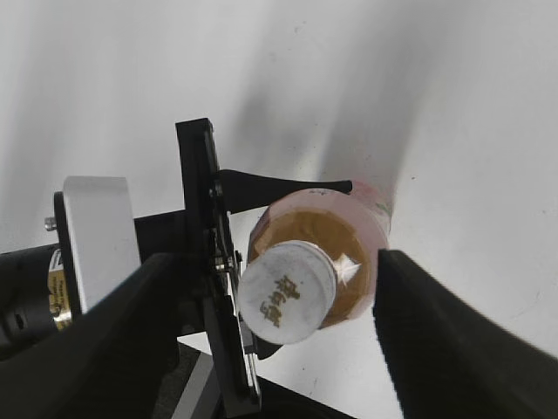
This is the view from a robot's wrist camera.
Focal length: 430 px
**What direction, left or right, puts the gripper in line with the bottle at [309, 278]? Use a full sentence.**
The lateral correction needed for the bottle at [309, 278] is to the right.

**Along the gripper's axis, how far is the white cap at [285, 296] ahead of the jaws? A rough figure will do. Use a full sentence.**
To be level with the white cap at [285, 296], the gripper must still advance 0.01 m.

